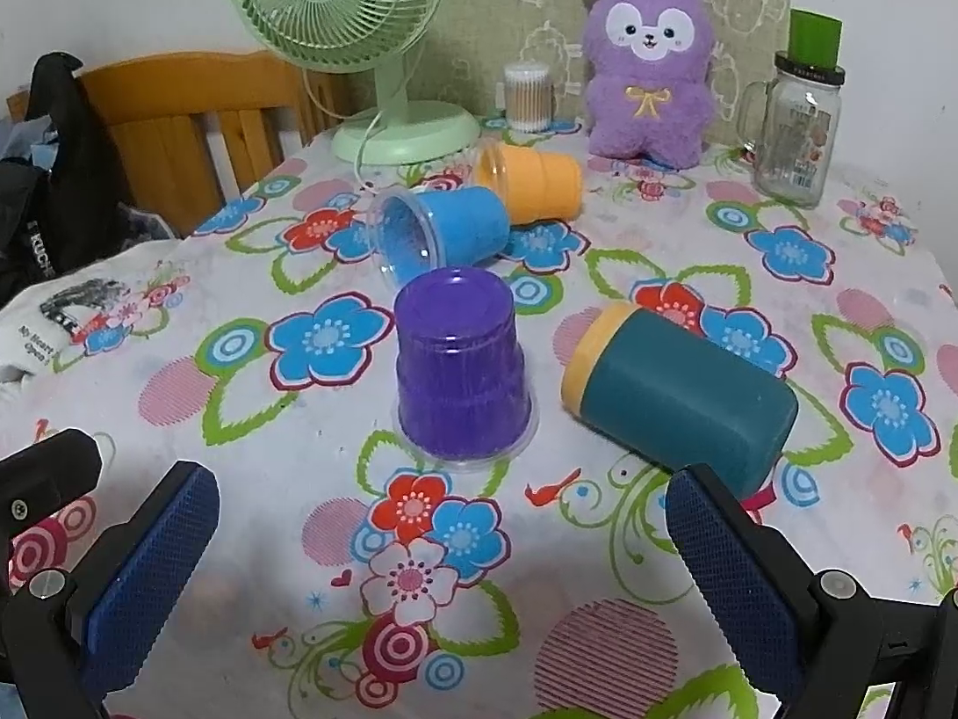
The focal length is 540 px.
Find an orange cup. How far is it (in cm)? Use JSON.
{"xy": [540, 185], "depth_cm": 39.7}
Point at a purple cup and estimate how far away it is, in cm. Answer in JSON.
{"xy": [462, 384], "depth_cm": 23.5}
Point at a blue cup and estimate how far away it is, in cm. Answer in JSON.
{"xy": [462, 217], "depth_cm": 35.0}
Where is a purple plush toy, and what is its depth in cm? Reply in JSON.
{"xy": [647, 39], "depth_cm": 46.1}
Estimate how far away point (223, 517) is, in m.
0.25
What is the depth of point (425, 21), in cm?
45.1
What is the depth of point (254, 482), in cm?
26.3
